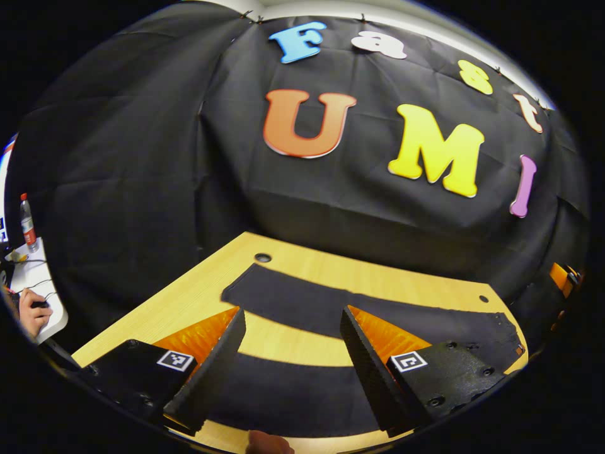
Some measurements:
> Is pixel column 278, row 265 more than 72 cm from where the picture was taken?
no
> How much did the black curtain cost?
I can't tell what the curtain cost from a photo.
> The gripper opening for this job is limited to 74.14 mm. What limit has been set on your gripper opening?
My gripper opening is limited to 74.14 mm.
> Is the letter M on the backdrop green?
No, the letter M is yellow.
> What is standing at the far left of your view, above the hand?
It is a plastic bottle with a red label.
